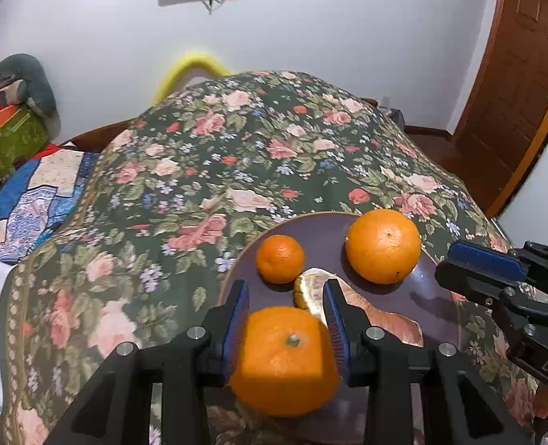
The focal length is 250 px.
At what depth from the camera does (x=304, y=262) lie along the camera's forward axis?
0.185 m

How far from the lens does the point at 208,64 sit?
1049 mm

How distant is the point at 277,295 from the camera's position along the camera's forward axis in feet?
0.594

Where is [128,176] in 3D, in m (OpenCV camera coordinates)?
(-0.231, -0.073, 0.336)

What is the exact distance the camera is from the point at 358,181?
0.300 meters

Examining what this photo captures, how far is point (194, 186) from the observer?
31.7 cm

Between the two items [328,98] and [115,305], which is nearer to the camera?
[115,305]

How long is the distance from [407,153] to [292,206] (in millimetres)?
287

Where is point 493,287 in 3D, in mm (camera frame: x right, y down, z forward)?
(112, 34, 85)

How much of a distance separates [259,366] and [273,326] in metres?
0.022

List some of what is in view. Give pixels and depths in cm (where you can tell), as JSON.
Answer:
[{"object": "dark purple plate", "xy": [320, 226], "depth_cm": 21.8}, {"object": "peeled pomelo wedge", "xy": [372, 318]}, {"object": "floral bedspread", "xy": [228, 158], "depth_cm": 36.3}, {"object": "small mandarin", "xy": [280, 259], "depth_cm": 17.6}, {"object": "wooden door", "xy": [527, 86]}]

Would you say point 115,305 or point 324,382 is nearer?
point 324,382

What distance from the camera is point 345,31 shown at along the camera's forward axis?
104.3 cm

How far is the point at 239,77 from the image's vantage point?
18.85 inches

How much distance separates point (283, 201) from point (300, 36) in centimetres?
124.1

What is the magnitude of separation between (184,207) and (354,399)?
0.891 feet

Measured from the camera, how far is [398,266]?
0.164 m

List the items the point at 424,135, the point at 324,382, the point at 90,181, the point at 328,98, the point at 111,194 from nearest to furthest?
1. the point at 324,382
2. the point at 111,194
3. the point at 90,181
4. the point at 328,98
5. the point at 424,135
